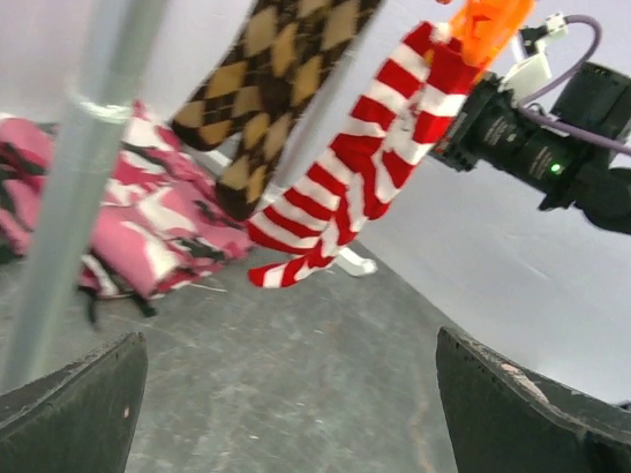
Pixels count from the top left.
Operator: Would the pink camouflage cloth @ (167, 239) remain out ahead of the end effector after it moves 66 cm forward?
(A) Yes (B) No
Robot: B
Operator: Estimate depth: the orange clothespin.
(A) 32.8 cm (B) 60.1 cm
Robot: A
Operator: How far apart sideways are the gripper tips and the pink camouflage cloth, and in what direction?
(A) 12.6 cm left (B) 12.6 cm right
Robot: A
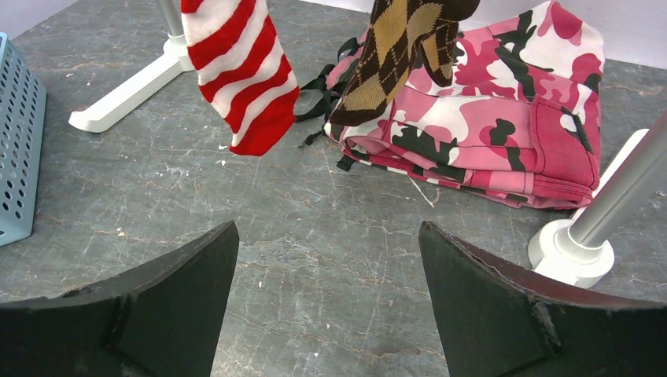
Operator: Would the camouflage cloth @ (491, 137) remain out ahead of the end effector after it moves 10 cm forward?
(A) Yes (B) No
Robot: A
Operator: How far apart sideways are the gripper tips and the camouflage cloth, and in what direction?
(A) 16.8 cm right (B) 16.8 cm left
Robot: A
